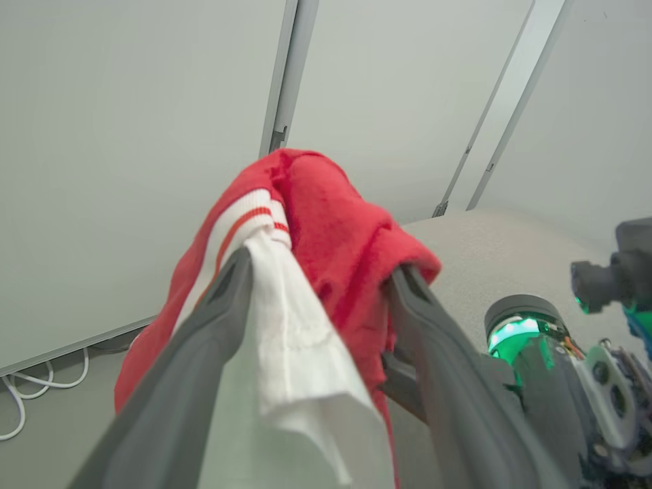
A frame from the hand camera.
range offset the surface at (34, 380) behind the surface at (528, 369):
46 centimeters
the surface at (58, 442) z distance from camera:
54 centimeters
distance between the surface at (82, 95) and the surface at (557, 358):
59 centimeters
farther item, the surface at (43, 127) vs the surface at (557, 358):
the surface at (43, 127)
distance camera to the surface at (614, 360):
11 centimeters
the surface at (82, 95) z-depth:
44 centimeters
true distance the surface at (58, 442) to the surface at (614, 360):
76 centimeters
